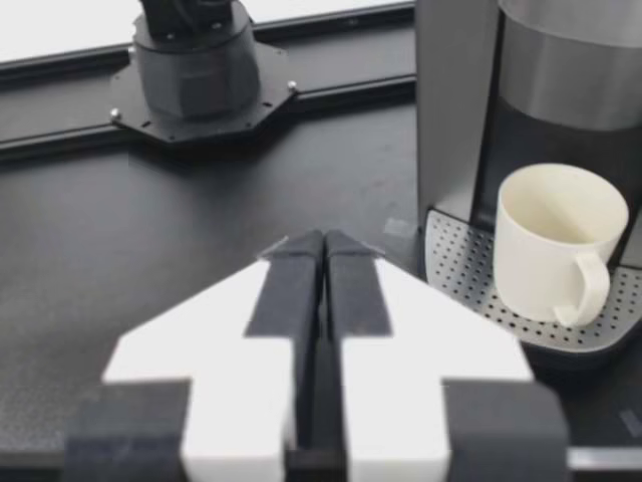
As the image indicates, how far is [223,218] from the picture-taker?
0.590 meters

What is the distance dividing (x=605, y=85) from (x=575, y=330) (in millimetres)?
196

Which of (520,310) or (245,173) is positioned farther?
(245,173)

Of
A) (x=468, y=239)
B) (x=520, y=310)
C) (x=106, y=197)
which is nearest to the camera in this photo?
(x=520, y=310)

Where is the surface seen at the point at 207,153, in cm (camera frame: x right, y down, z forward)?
(-11.4, -10.0, 65.8)

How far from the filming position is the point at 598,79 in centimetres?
30.8

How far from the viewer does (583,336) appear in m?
0.442

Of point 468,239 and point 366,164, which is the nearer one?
point 468,239

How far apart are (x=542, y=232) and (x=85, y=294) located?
366 millimetres

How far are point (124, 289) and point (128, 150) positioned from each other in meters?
0.195

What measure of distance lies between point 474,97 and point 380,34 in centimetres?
39.0

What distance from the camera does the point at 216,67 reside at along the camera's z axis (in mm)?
620

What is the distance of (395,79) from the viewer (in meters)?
0.709

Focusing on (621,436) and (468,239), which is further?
(468,239)

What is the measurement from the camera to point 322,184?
2.025ft

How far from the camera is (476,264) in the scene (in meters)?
0.494

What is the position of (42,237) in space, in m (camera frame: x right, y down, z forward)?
(-0.252, -0.012, 0.585)

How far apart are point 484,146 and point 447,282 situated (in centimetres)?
10.4

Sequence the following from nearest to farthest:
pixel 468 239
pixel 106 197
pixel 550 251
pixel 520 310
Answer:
pixel 550 251 < pixel 520 310 < pixel 468 239 < pixel 106 197

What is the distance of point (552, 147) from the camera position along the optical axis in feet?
1.442

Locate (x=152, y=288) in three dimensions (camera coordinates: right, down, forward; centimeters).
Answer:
(-13.8, 3.2, 53.5)

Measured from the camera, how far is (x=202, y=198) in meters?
0.610

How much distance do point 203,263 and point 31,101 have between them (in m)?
0.346
